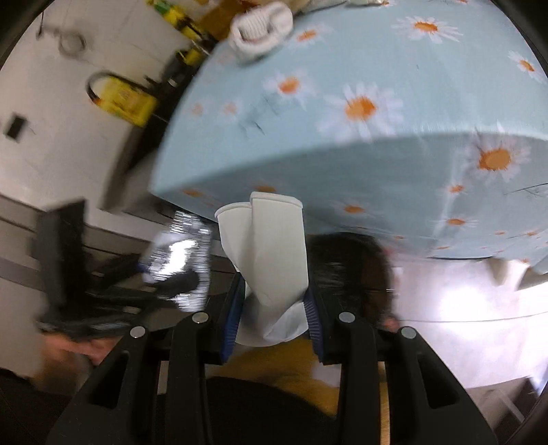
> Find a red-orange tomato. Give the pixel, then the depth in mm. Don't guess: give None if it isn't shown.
None
> Tell me: the wrapper located at (181, 259) or the spot at pixel (246, 274), which is nearer the camera? Answer in a sentence. Don't guess: give None if it isn't shown.
Looking at the wrapper located at (181, 259) and the spot at pixel (246, 274), what sits nearer the lens is the spot at pixel (246, 274).
> Distance of the spot at pixel (300, 134) from the lens? Answer in a sentence.
Relative to the camera, the spot at pixel (300, 134) sits at a depth of 128mm.
